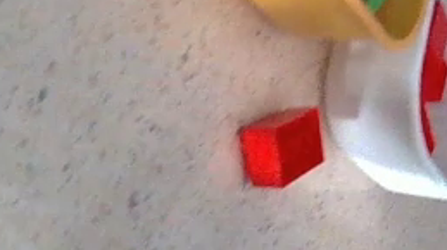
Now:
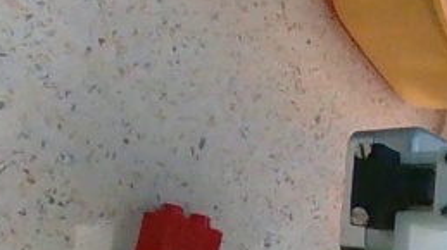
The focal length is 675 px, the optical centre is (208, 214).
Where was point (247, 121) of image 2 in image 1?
[98, 65]
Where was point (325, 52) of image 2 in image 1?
out of view
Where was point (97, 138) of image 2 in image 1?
out of view
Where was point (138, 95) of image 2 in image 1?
out of view
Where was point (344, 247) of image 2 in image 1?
moved
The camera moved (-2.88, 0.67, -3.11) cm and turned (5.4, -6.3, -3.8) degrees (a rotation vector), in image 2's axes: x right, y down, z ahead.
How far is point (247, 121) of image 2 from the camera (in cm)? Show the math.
Match in image 1: (98, 65)
Lens distortion: small
Without the rotation = (98, 65) rotated by (-5.4, 6.3, 3.8) degrees = (182, 128)
Parallax in x = 182 - 247 = -65 px
Pixels from centre = 182 - 208 = -26 px
Depth = (focal length · move right - pixels from centre · move ahead) / parallax = (675 · (-2.88) - (-26) · (-3.11)) / (-65) = (-1944 - 80.86) / (-65) = -2024.86 / (-65) = 31.2 cm
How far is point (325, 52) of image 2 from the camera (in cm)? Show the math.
Match in image 1: out of view, so can't triangulate
Estimated depth ≈ 34.9 cm
